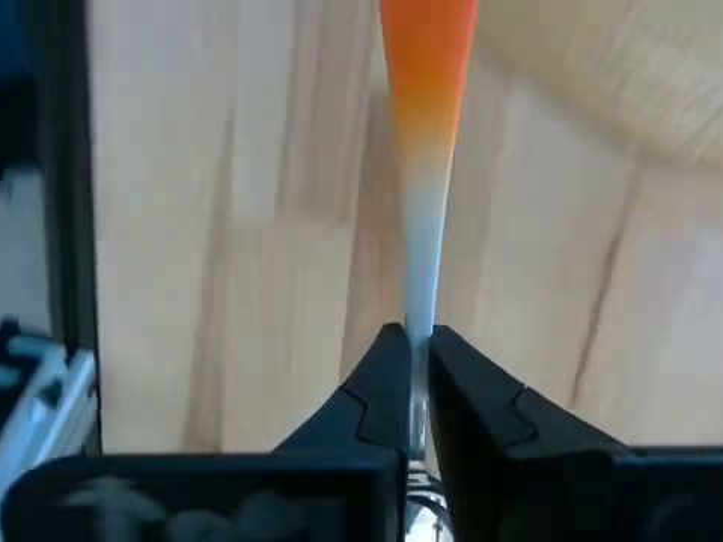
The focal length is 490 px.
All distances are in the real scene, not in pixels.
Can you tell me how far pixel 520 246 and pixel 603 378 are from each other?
52 millimetres

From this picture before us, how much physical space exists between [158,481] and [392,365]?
0.175 feet

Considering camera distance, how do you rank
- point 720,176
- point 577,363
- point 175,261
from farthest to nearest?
point 175,261 > point 577,363 > point 720,176

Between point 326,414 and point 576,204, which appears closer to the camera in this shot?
point 326,414

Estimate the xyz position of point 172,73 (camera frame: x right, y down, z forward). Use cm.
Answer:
(-6.2, -6.5, 16.3)

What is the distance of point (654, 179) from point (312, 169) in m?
0.10

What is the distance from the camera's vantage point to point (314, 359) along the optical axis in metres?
0.18

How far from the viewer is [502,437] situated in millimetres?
63

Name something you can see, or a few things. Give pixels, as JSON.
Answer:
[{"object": "thin utensil handle", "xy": [425, 151]}]

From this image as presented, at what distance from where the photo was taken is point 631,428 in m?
0.16

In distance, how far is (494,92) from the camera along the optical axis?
145mm

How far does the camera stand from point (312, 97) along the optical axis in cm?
15.5

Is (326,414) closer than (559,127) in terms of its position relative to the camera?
Yes

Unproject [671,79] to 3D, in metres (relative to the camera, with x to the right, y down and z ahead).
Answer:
(0.087, -0.054, 0.134)

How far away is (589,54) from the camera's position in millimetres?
137

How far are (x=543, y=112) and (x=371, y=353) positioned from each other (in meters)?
0.10

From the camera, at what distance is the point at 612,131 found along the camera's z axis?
0.463 feet

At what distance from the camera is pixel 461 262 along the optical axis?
0.527 feet
